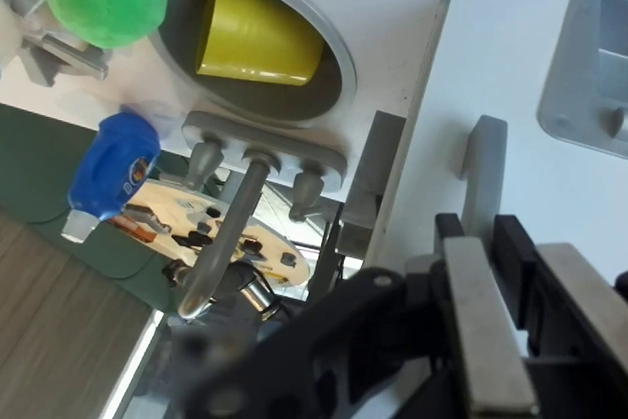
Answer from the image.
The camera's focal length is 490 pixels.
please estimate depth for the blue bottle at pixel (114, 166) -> It's about 18.2 inches away.
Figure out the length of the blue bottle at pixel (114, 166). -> Looks like 5.2 inches.
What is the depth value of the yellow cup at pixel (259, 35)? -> About 13.7 inches from the camera.
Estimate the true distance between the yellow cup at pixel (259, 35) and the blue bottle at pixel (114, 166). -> Approximately 8.7 inches.
